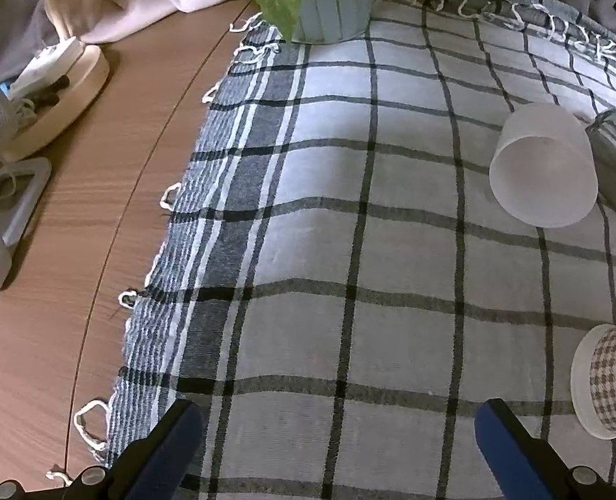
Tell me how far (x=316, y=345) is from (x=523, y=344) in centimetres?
11.9

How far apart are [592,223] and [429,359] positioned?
6.69 inches

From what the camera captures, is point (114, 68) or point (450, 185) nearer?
point (450, 185)

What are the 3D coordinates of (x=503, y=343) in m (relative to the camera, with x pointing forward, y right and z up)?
(0.173, 0.110, -0.050)

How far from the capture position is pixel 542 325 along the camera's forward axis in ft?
0.573

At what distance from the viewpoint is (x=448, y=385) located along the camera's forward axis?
0.547 ft

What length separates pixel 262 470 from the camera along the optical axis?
0.512 feet

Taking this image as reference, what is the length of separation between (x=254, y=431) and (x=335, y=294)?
0.087 meters

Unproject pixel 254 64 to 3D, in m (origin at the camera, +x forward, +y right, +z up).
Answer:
(0.306, -0.054, 0.179)

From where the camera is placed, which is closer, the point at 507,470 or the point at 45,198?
the point at 507,470

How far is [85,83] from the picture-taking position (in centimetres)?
30.7

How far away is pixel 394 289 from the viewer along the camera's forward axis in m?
0.193

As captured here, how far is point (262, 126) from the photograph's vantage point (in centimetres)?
26.0

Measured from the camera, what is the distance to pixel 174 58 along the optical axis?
343 mm

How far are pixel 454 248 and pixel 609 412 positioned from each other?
13.6cm

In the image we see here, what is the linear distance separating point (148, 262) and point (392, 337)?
0.163 metres

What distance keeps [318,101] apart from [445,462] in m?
0.266

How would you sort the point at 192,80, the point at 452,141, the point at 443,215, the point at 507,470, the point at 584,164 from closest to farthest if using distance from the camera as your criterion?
the point at 507,470 < the point at 584,164 < the point at 443,215 < the point at 452,141 < the point at 192,80

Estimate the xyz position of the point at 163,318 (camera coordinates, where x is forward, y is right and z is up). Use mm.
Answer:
(200, -88, -39)

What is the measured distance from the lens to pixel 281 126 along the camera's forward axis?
0.848 ft

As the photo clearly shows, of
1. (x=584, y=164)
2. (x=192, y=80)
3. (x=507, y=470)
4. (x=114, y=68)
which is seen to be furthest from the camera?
(x=114, y=68)

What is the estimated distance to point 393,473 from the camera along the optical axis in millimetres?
149

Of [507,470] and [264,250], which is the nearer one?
[507,470]
